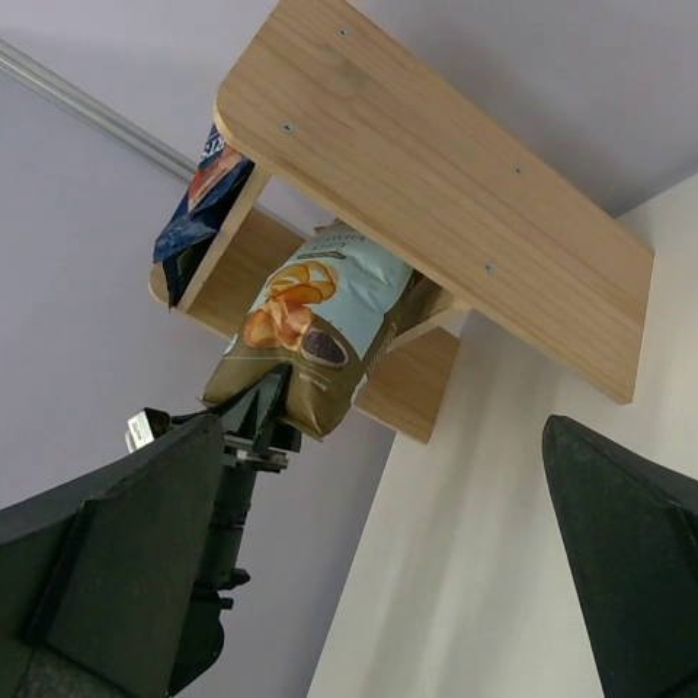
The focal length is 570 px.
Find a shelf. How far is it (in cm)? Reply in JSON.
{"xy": [454, 191], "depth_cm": 52.7}
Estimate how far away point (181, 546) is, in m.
0.120
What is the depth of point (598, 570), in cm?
11.2
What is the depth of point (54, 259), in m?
0.853
